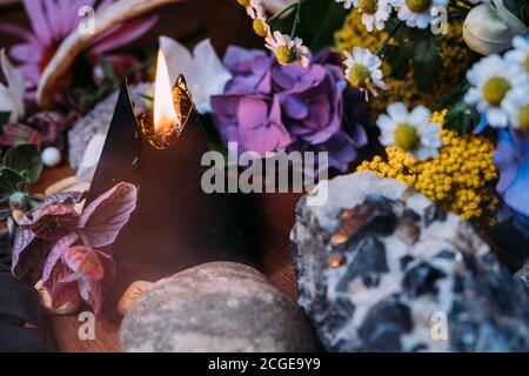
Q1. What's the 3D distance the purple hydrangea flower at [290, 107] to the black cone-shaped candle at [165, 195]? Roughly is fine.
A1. 80 millimetres

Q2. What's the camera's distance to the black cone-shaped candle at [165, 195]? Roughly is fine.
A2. 359 millimetres

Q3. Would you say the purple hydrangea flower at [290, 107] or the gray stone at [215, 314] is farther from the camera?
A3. the purple hydrangea flower

